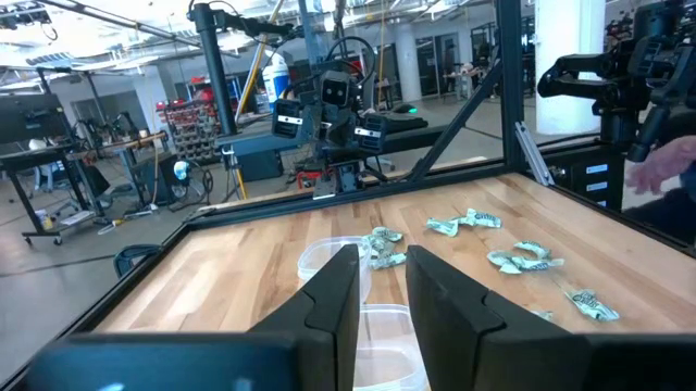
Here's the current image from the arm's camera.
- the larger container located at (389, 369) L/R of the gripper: right
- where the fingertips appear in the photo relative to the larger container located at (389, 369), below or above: above
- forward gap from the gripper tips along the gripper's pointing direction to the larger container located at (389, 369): 0.104 metres
